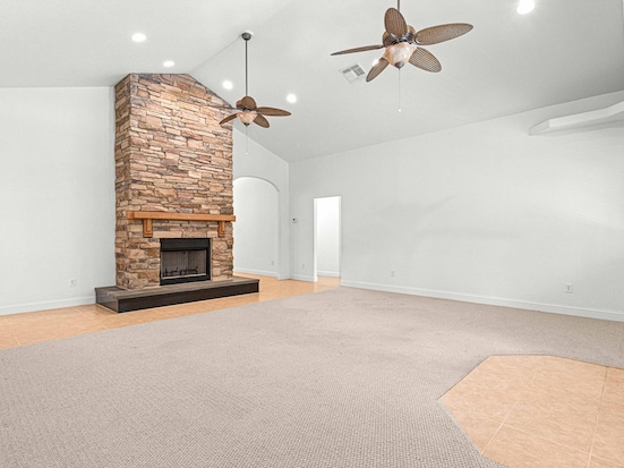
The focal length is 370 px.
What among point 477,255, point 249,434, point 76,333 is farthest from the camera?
point 477,255

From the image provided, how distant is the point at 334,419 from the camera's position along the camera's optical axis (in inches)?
89.2

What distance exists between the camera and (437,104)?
589cm

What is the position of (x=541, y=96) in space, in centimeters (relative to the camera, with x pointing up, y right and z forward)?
(194, 325, 526)

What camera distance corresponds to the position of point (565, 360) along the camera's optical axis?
3.41 meters

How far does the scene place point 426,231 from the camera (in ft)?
22.3

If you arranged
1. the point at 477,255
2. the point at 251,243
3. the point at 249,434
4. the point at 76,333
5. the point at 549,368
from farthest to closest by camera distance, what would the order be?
1. the point at 251,243
2. the point at 477,255
3. the point at 76,333
4. the point at 549,368
5. the point at 249,434

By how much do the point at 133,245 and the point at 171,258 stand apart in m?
0.87

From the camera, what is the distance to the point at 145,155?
605 centimetres

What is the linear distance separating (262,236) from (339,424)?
810cm

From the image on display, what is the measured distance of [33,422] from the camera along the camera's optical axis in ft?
7.27

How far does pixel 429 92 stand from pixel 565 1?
2028 millimetres

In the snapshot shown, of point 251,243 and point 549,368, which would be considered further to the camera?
point 251,243

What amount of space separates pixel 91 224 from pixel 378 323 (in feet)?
15.9

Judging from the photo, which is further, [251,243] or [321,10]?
[251,243]

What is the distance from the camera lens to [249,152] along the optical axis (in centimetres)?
852

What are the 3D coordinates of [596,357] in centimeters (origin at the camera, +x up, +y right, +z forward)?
(-117, 268, 352)

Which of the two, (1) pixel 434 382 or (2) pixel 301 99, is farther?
(2) pixel 301 99

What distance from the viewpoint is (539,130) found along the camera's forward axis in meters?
5.37

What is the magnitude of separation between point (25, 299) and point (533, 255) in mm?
7580

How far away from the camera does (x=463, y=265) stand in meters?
6.31

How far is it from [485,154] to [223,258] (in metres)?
5.03

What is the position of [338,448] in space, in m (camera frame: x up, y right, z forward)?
(-1.14, 0.14, 1.96)
